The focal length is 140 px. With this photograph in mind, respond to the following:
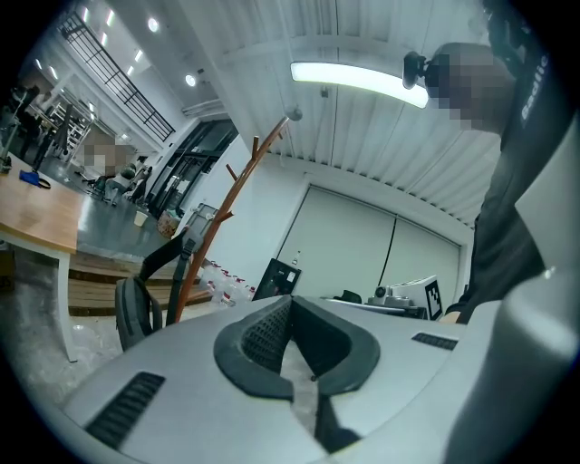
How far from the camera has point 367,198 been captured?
225.4 cm

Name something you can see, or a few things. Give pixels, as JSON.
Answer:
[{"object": "backpack", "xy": [137, 309]}]

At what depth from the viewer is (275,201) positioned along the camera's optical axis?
242.5 cm

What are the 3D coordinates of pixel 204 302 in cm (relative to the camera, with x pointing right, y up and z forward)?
(-126.7, -105.4, 168.2)

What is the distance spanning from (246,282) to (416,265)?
292.1 centimetres

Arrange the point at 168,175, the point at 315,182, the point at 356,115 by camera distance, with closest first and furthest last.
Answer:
1. the point at 356,115
2. the point at 315,182
3. the point at 168,175

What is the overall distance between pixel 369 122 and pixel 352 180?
3.464ft

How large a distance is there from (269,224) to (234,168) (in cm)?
169.0

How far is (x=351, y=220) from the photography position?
2.288m

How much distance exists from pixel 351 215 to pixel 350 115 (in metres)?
1.563

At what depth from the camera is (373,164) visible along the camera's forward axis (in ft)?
5.961

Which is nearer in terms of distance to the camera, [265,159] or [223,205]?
[223,205]

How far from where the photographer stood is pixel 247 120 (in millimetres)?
1832

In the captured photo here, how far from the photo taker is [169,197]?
344.0 centimetres

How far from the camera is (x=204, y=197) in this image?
8.901ft

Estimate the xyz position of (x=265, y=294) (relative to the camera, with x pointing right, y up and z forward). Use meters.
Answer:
(-0.288, -0.744, 1.503)

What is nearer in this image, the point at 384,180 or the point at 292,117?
the point at 292,117

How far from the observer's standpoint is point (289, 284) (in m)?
1.477
